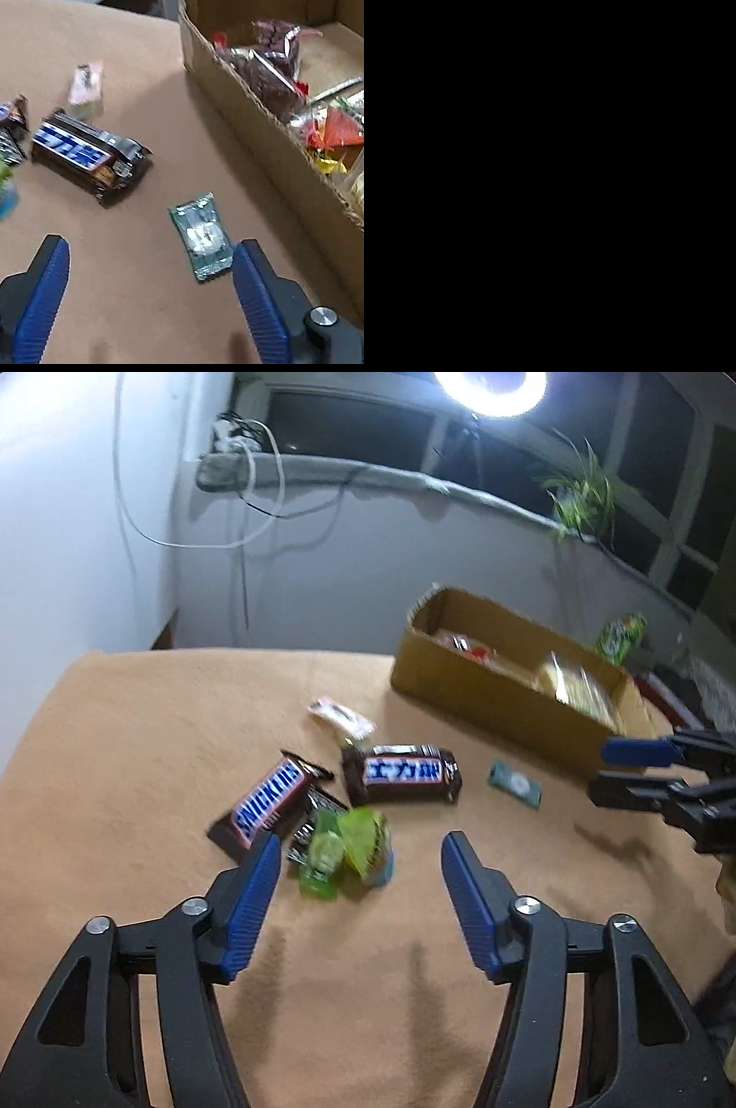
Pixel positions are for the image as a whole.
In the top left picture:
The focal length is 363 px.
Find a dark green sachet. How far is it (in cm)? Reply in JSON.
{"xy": [202, 236], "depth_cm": 18.6}
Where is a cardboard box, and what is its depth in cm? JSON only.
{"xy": [268, 117], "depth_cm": 15.2}
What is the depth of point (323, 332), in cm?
6.6
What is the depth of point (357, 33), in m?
0.265
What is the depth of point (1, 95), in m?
0.290
